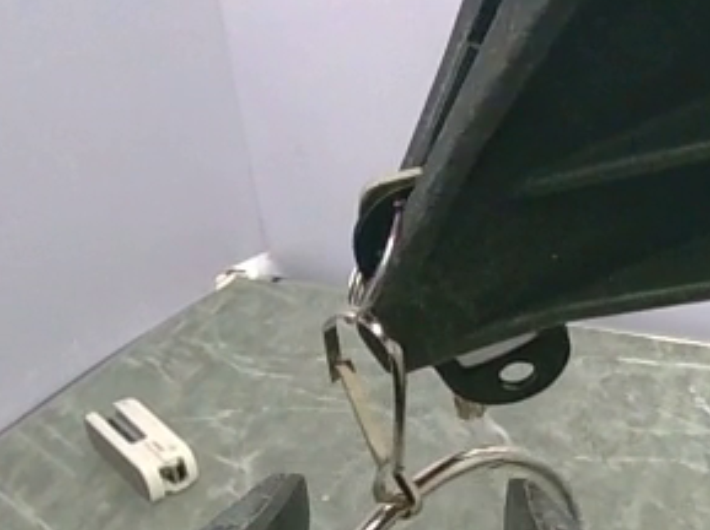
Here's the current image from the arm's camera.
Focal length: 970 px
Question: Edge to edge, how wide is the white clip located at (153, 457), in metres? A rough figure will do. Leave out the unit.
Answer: 0.04

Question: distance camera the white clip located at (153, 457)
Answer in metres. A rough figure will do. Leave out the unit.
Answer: 0.63

